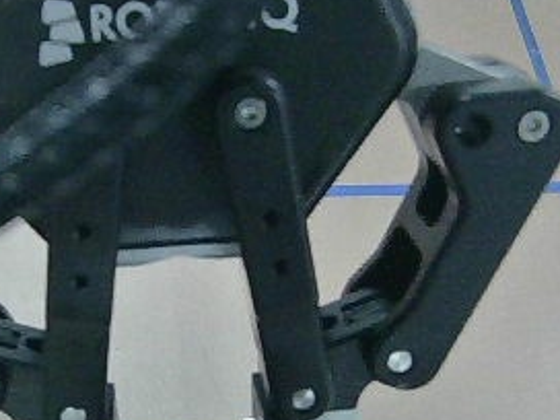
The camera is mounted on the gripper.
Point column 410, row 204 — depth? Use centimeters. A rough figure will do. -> Roughly 21 cm.
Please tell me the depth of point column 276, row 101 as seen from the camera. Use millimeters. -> 176 mm from the camera.
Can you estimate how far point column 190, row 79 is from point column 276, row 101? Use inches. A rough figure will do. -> Approximately 2 in.
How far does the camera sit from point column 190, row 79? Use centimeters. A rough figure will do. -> The camera is 13 cm from point column 190, row 79.
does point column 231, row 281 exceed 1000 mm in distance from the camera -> No.
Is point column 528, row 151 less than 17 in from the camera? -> Yes.
